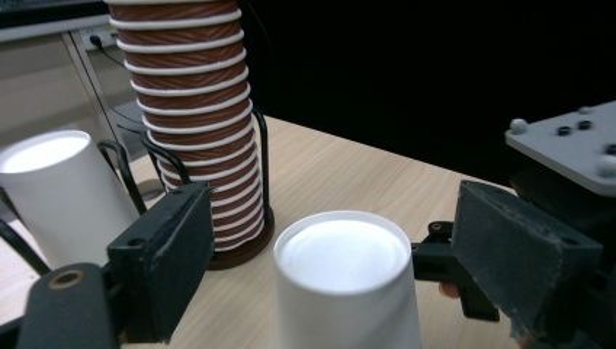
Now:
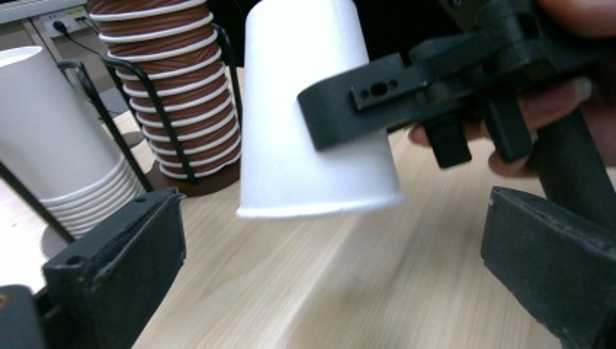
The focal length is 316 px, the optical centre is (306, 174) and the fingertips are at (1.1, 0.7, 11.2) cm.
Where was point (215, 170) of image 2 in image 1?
[236, 246]
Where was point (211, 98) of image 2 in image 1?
[241, 182]
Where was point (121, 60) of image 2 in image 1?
[160, 147]
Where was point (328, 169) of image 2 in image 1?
out of view
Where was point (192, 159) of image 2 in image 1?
[216, 236]
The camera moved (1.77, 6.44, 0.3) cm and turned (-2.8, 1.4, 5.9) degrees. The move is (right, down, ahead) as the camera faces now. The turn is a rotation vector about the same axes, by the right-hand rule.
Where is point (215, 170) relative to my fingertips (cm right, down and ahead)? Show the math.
Same point in image 1: (236, 246)
Lens distortion: small
With the camera's turn undone = (236, 246) rotated by (2.8, -1.4, -5.9) degrees = (236, 237)
Disparity in y = 237 - 170 = 67 px
Pixels from centre = 237 - 174 = 63 px
Depth = (focal length * move down - pixels from centre * move ahead) / disparity = (316 * 6.44 - 63 * 0.3) / 67 = (2035.04 - 18.9) / 67 = 2016.14 / 67 = 30.1 cm
Right of the camera = (x - centre x) * depth / focal length = (215 - 306) * 30.1 / 316 = -8.7 cm
Down from the camera = (y - centre y) * depth / focal length = (170 - 174) * 30.1 / 316 = -0.4 cm
From the fingertips = (right, down, depth) - fingertips = (-8.7, -0.4, 30.1) - (1.1, 0.7, 11.2) = (-9.8, -1.1, 18.9) cm
Would closing now pinch that exact spot? no
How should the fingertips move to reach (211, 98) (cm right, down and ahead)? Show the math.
Same point in image 1: (241, 182)
Lens distortion: small
With the camera's turn undone = (241, 182) rotated by (2.8, -1.4, -5.9) degrees = (233, 174)
Disparity in y = 174 - 98 = 76 px
Pixels from centre = 174 - 174 = 0 px
Depth = (focal length * move down - pixels from centre * move ahead) / disparity = (316 * 6.44 - 0 * 0.3) / 76 = (2035.04 - 0) / 76 = 2035.04 / 76 = 26.8 cm
Right of the camera = (x - centre x) * depth / focal length = (211 - 306) * 26.8 / 316 = -8.1 cm
Down from the camera = (y - centre y) * depth / focal length = (98 - 174) * 26.8 / 316 = -6.4 cm
From the fingertips = (right, down, depth) - fingertips = (-8.1, -6.4, 26.8) - (1.1, 0.7, 11.2) = (-9.2, -7.1, 15.6) cm
Would closing now pinch that exact spot? no
